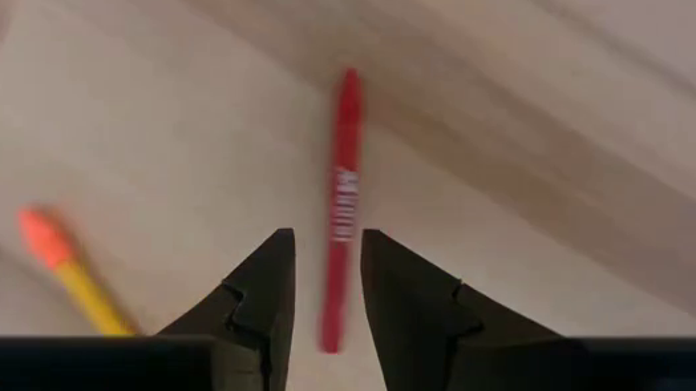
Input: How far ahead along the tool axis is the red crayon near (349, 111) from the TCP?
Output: 27 mm
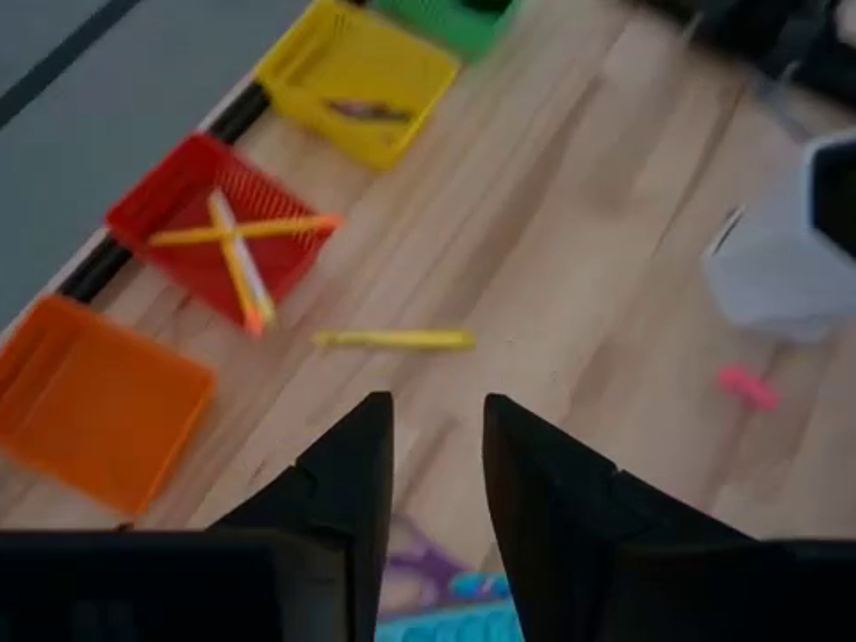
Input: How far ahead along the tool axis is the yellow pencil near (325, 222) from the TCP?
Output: 357 mm
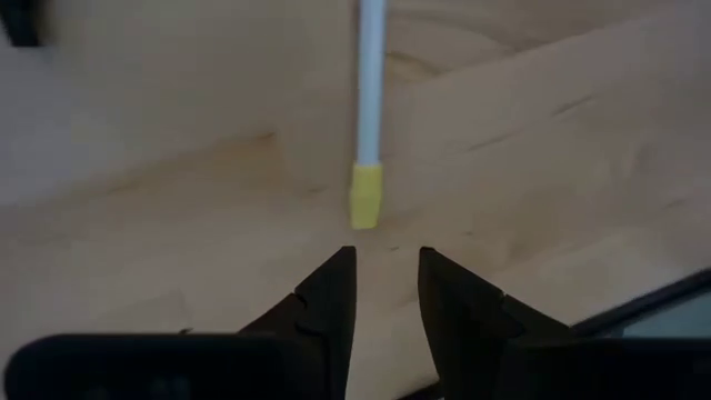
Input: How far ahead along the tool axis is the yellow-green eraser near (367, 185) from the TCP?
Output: 34 mm
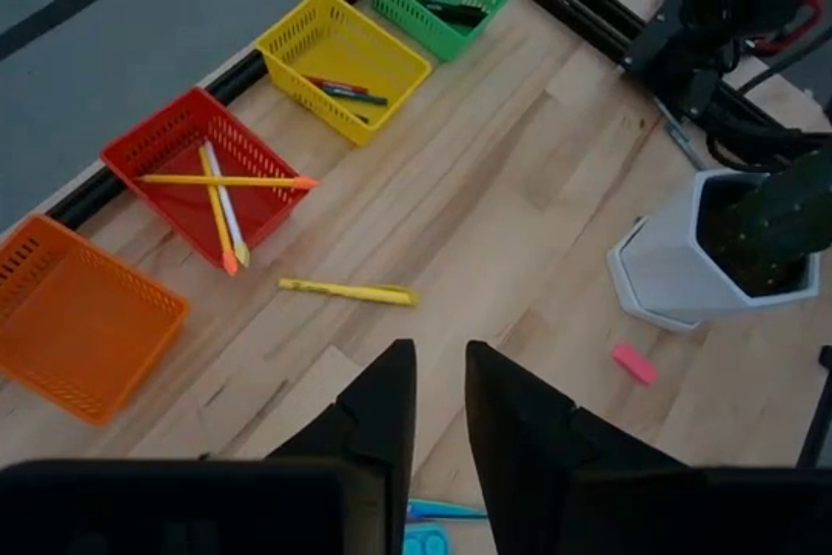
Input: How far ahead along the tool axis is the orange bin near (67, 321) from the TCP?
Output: 296 mm
